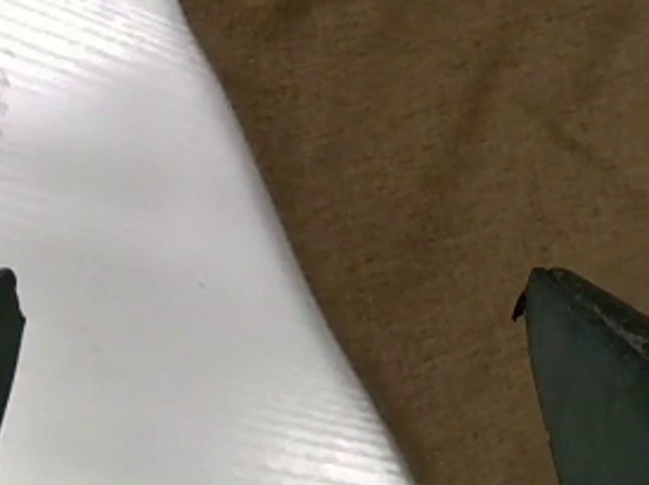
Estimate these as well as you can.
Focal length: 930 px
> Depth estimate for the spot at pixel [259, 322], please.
Approximately 29.9 centimetres.
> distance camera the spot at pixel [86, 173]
That's 28.0 centimetres.
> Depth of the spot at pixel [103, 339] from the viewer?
The camera is 28.8 centimetres from the spot at pixel [103, 339].
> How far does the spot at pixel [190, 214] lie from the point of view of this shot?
Close to 28.8 centimetres.
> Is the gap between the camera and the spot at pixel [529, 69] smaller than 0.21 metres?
no
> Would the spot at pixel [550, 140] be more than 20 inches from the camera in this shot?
no
